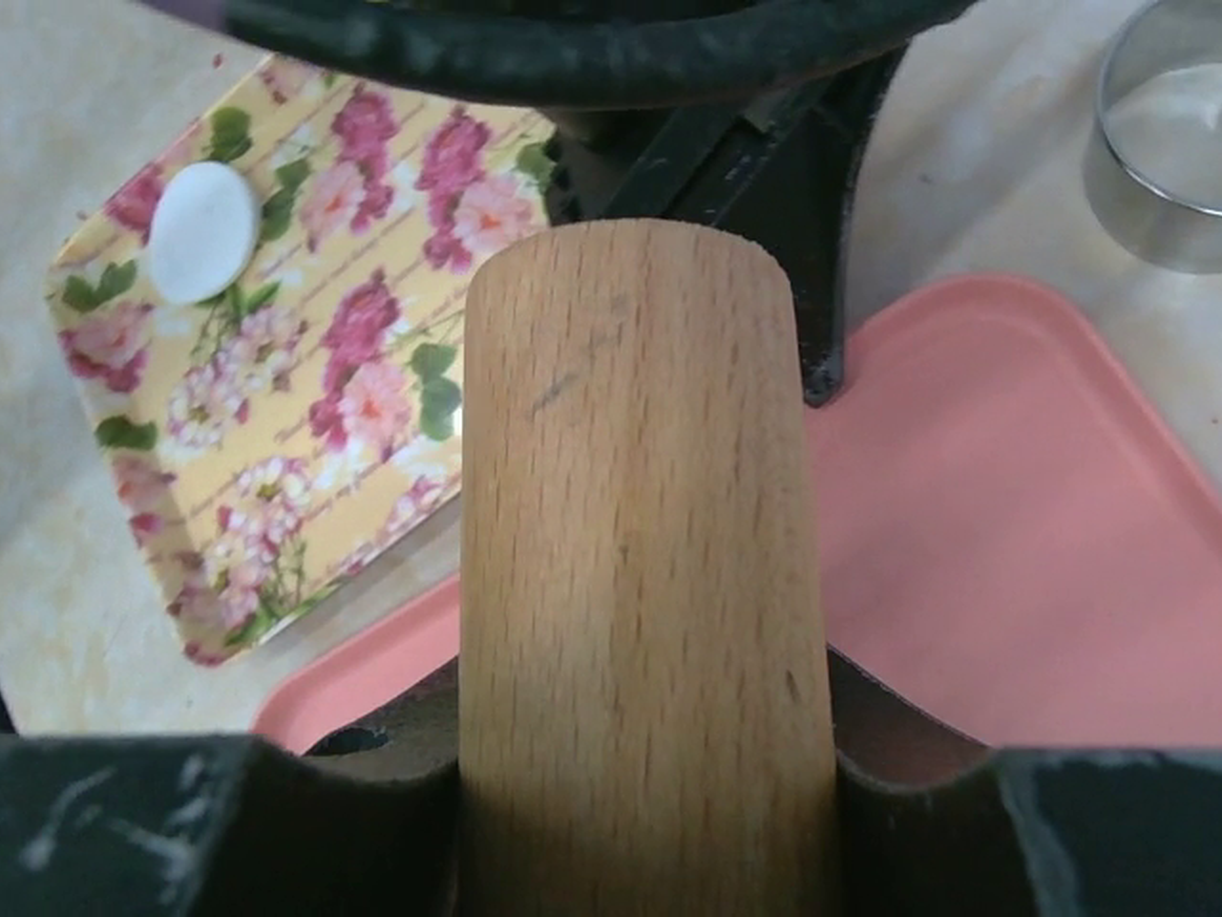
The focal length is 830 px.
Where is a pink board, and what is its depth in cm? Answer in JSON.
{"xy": [1056, 597], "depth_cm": 22.4}
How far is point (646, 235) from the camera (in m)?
0.077
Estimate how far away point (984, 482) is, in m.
0.236
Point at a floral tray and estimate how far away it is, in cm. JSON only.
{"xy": [270, 392], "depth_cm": 31.9}
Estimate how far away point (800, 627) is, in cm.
7.4
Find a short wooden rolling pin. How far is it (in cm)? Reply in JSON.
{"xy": [646, 744], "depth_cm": 6.5}
